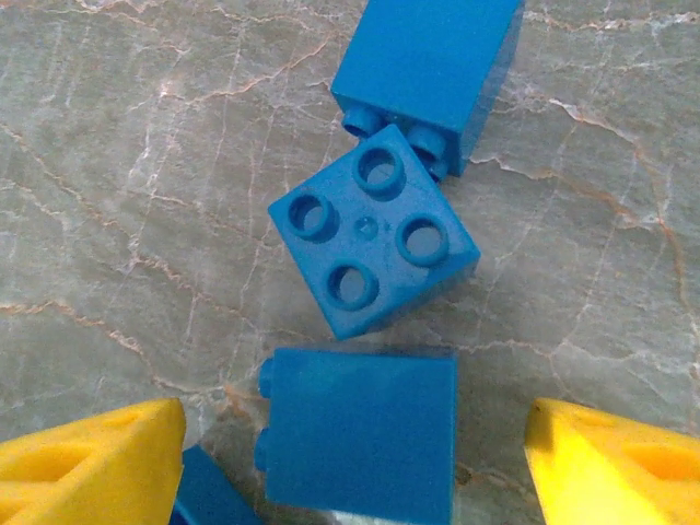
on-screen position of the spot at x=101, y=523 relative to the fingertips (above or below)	below
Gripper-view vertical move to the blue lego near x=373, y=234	up
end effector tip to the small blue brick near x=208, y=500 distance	2 inches
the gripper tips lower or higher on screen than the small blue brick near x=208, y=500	higher
